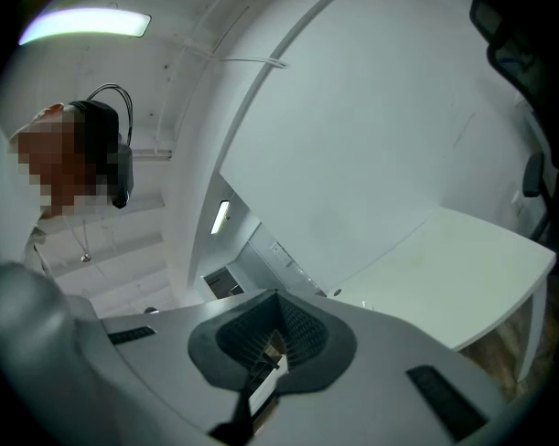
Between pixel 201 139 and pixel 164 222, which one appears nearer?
pixel 201 139

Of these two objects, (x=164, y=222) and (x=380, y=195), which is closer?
(x=380, y=195)

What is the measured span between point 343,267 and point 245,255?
14.175ft

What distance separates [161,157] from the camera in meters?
1.735

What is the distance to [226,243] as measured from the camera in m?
4.542

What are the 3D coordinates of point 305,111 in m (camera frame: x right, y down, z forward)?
(0.168, -0.723, 0.740)

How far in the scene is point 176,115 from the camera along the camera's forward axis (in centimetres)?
144.5

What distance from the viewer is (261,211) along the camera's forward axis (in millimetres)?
1119

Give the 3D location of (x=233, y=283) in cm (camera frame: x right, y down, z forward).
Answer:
(-167.8, 224.7, 469.4)

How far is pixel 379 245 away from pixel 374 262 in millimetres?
109

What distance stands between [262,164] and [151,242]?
4.145m

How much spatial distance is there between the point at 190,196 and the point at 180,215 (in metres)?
0.634

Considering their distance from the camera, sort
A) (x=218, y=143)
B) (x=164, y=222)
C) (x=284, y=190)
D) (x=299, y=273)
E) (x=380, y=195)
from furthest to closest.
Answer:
(x=299, y=273) > (x=164, y=222) > (x=218, y=143) > (x=284, y=190) > (x=380, y=195)

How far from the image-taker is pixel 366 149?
631 millimetres

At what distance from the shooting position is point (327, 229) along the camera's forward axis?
864mm

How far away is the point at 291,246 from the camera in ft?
3.397

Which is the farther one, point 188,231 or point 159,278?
point 159,278

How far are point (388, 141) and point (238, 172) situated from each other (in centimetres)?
111.9

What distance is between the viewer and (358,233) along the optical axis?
2.500 ft

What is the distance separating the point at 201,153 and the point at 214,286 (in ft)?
14.522

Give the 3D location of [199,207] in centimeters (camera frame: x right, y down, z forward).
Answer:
(-98.7, -18.8, 156.4)

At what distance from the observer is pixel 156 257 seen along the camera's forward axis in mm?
3507

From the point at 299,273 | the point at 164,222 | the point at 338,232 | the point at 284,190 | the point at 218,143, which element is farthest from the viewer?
the point at 299,273
